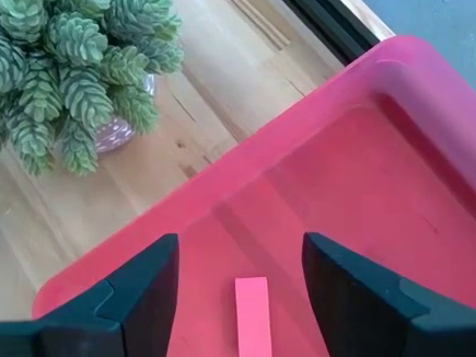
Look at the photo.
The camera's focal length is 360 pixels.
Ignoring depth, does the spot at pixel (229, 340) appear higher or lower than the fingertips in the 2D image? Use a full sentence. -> The spot at pixel (229, 340) is lower in the 2D image.
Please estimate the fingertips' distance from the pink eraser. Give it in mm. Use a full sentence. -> The gap from the gripper tips to the pink eraser is around 139 millimeters.
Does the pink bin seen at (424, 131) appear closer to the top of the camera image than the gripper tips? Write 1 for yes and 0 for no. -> 1.
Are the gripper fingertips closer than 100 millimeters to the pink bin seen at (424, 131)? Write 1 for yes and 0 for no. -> 0
